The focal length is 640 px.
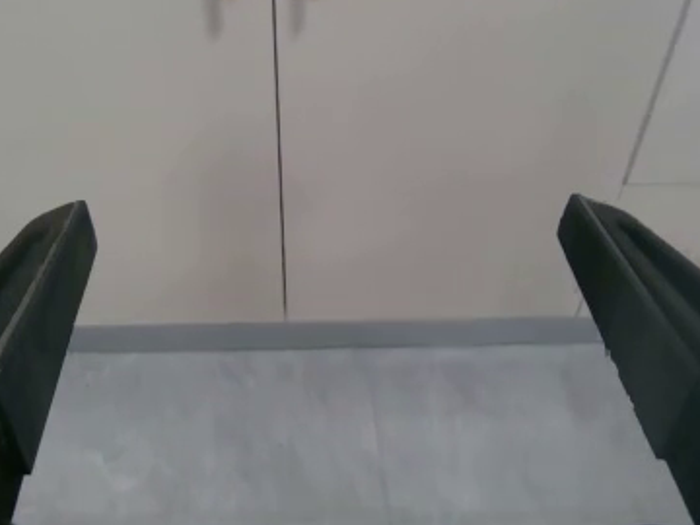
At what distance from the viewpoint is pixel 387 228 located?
79.8cm

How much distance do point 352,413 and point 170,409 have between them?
26.4 cm

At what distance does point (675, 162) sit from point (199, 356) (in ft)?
2.317

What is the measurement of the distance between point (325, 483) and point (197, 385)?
0.249m

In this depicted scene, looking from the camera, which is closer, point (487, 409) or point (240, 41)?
point (240, 41)

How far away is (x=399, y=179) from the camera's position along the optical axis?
29.57 inches

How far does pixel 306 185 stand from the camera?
0.745m

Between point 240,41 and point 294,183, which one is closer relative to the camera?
point 240,41

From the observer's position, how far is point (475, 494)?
0.815 m

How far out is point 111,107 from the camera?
65.1 centimetres

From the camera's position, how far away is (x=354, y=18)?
2.034 ft

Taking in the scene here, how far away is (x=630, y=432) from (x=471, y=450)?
22.9cm

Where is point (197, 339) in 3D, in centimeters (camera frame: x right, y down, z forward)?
(-23.9, 12.0, 96.7)

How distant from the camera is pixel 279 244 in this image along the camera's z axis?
799 millimetres

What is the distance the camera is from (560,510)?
0.808 m

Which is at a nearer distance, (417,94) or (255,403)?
(417,94)

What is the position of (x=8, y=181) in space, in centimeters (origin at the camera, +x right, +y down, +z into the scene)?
(-40.0, -9.5, 69.5)

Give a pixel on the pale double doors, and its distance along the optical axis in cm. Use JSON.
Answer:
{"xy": [111, 65], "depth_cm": 62.1}
